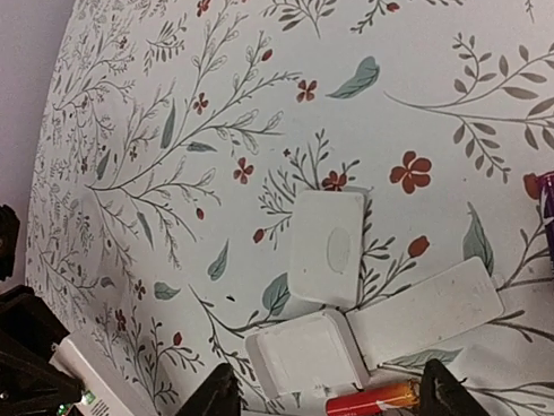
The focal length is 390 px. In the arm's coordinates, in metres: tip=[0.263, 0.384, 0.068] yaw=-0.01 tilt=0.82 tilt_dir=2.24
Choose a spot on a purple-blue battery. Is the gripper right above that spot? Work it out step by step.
Purple-blue battery: at (553, 192)
Spot straight below the gripper: (409, 336)
Error right in the picture ≈ 0.056 m
Error up in the picture ≈ 0.051 m
Picture right, in the arm's axes = (cos(yaw), sin(yaw)) = (cos(-0.01), sin(-0.01)) = (1.000, -0.010)
Picture up, in the arm's axes = (-sin(yaw), cos(yaw)) = (0.010, 1.000)
Move = error right × picture right + error up × picture up = 0.056 × (1.000, -0.010) + 0.051 × (0.010, 1.000) = (0.057, 0.050) m
New position = tip + move = (0.263, 0.384) + (0.057, 0.050) = (0.320, 0.434) m
Length of the move = √(0.057² + 0.050²) = 0.076 m
Lined up (within 0.02 m)? 0.076 ≥ 0.02, so no
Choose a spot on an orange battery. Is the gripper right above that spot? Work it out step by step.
Orange battery: at (397, 396)
Spot straight below the gripper: (409, 336)
Error right in the picture ≈ -0.002 m
Error up in the picture ≈ -0.023 m
Picture right, in the arm's axes = (cos(yaw), sin(yaw)) = (cos(-0.01), sin(-0.01)) = (1.000, -0.010)
Picture up, in the arm's axes = (-sin(yaw), cos(yaw)) = (0.010, 1.000)
Move = error right × picture right + error up × picture up = -0.002 × (1.000, -0.010) + (-0.023) × (0.010, 1.000) = (-0.002, -0.023) m
New position = tip + move = (0.263, 0.384) + (-0.002, -0.023) = (0.261, 0.361) m
Length of the move = √((-0.002)² + (-0.023)²) = 0.023 m
Lined up (within 0.02 m)? 0.023 ≥ 0.02, so no
